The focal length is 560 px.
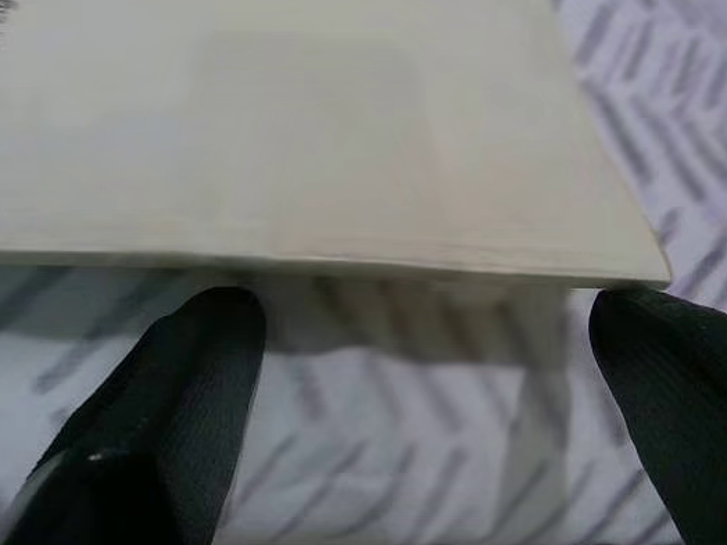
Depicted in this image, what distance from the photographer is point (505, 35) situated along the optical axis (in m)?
0.128

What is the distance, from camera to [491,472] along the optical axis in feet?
0.355

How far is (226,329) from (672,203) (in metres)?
0.118

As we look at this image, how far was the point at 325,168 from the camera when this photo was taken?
0.095 meters

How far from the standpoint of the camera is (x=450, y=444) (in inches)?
4.25

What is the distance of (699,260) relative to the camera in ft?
0.450

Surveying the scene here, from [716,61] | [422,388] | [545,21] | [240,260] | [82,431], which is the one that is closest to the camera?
[82,431]

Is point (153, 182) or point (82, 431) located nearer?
point (82, 431)

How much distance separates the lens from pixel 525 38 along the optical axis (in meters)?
0.129

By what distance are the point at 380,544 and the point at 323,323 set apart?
0.042m

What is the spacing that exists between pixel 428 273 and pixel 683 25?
0.146 meters

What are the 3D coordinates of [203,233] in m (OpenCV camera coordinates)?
(-0.024, -0.006, 0.086)

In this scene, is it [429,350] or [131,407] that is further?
[429,350]

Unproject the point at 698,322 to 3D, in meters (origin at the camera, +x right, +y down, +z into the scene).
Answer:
(0.046, 0.007, 0.075)

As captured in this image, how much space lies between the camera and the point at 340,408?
105 millimetres

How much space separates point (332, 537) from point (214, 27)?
0.097m

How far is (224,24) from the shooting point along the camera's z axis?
0.356 ft

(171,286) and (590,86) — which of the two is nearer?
(171,286)

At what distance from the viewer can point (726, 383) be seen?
64mm

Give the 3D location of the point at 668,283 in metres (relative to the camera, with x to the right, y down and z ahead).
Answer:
(0.051, 0.002, 0.091)

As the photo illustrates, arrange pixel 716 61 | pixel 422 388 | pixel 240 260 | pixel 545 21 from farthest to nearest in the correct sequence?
pixel 716 61 > pixel 545 21 > pixel 422 388 > pixel 240 260
